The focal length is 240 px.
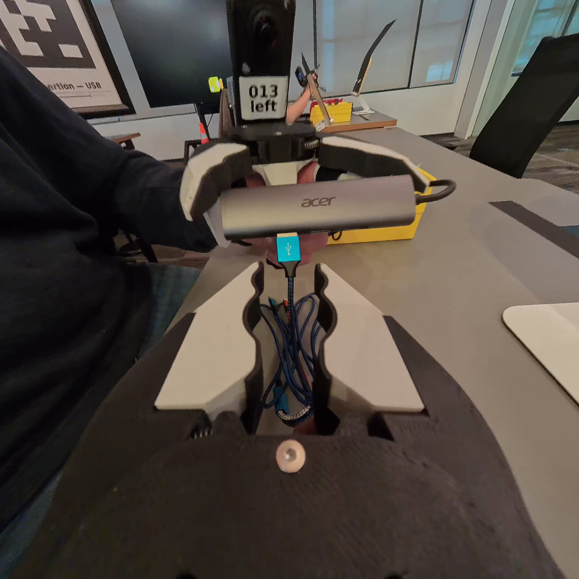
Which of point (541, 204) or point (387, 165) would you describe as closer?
point (387, 165)

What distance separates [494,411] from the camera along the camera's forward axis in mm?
205

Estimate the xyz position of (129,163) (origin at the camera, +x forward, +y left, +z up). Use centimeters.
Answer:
(34.9, 22.9, 18.1)

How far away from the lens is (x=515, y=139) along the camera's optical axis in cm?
93.7

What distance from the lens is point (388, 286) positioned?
34.3 cm

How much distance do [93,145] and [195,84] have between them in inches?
148.56

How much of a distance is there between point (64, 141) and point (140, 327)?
0.24 metres

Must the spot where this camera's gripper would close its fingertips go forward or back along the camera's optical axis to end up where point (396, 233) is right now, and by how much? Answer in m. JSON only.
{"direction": "forward", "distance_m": 0.274}

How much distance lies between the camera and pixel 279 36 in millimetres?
169

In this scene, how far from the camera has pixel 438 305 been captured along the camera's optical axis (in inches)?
12.06

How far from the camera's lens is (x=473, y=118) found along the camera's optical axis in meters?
3.96

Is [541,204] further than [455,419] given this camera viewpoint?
Yes

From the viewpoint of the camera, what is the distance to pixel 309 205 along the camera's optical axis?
0.13 m

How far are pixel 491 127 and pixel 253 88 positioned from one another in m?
1.46

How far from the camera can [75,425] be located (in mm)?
241

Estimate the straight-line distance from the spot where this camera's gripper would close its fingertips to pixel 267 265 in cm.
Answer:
26.6

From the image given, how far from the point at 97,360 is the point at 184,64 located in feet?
13.23

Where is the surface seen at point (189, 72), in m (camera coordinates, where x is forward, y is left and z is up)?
(2.997, 1.233, 2.681)

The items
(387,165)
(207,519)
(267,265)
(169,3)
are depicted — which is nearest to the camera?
(207,519)

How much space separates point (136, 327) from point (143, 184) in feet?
0.64

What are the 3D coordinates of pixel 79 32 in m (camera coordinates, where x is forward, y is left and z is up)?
(0.531, 0.460, 0.561)

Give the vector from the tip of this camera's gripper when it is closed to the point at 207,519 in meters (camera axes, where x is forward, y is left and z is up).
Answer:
(-0.111, 0.014, -0.054)

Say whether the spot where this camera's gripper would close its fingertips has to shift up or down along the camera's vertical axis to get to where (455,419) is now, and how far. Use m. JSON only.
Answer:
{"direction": "down", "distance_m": 0.047}

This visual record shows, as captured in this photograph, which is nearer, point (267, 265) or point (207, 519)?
point (207, 519)

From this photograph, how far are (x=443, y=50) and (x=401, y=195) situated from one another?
569.6 cm

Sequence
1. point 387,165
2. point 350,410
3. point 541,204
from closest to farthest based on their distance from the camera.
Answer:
point 350,410, point 387,165, point 541,204

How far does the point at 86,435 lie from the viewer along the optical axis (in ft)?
0.18
